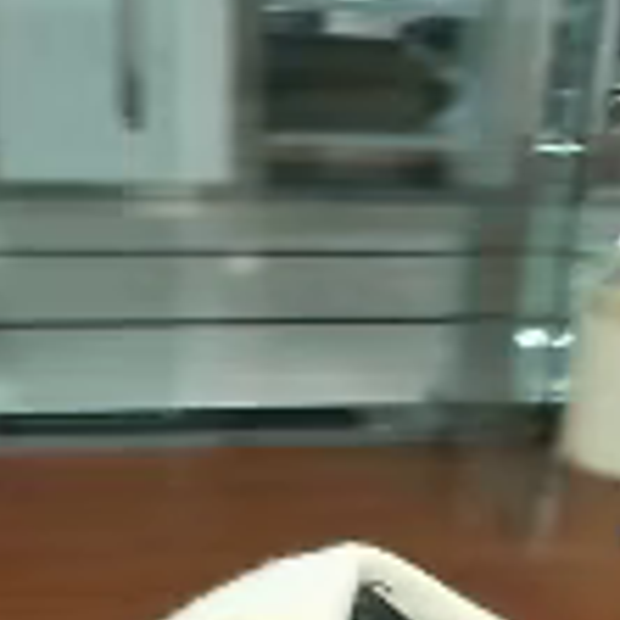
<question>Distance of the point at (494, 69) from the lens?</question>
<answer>Along the camera's viewing axis, the point at (494, 69) is 135.9 inches out.</answer>
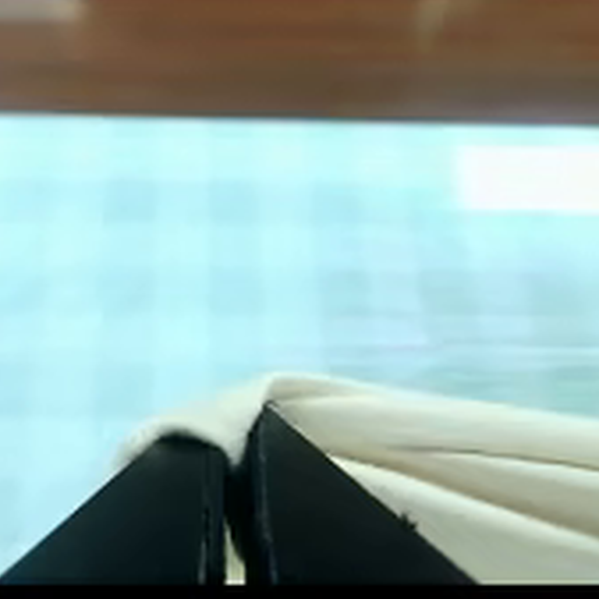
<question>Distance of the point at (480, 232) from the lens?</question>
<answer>Along the camera's viewing axis, the point at (480, 232) is 26.2 inches out.</answer>
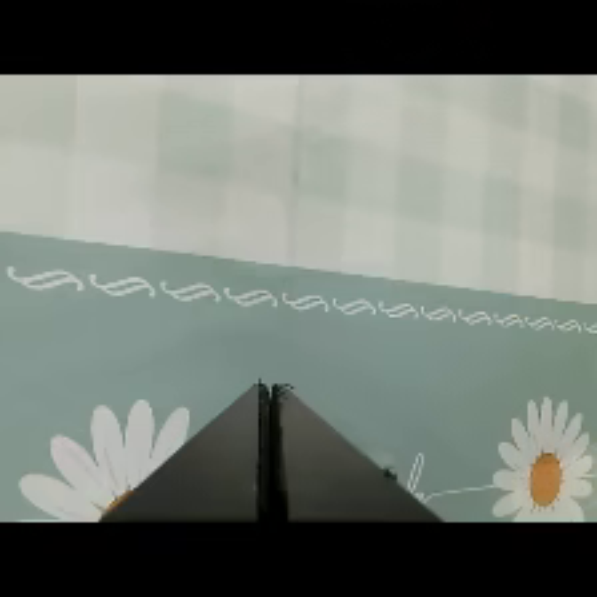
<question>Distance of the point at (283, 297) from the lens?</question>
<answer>Along the camera's viewing axis, the point at (283, 297) is 13.6 inches out.</answer>
